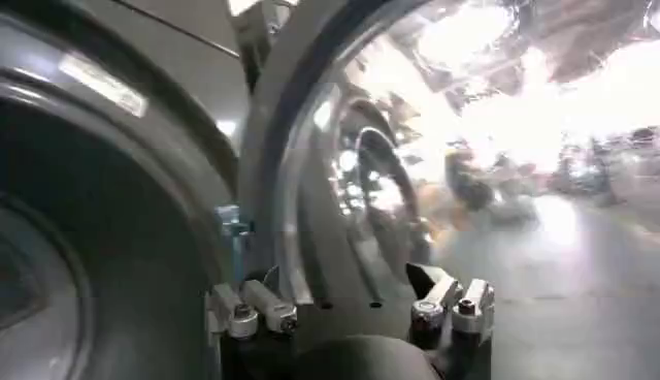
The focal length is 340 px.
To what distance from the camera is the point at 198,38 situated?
1.420 ft

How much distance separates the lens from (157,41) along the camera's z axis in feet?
1.208

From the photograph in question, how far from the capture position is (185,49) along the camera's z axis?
402mm
